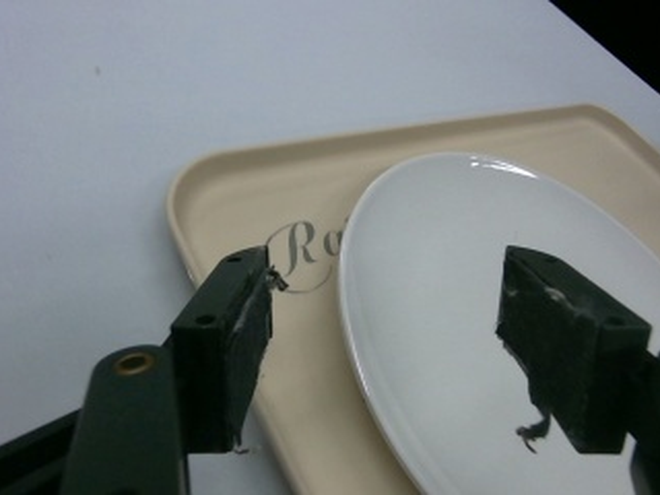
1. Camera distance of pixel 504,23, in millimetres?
468 millimetres
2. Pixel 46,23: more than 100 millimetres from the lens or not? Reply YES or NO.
YES
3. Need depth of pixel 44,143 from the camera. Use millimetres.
177 millimetres
